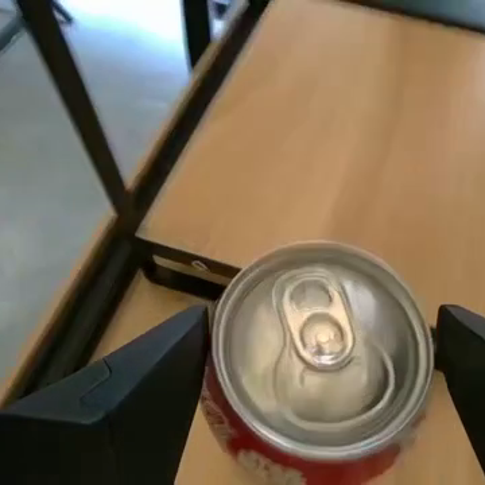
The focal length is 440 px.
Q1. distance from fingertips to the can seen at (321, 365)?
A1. 0.013 m.

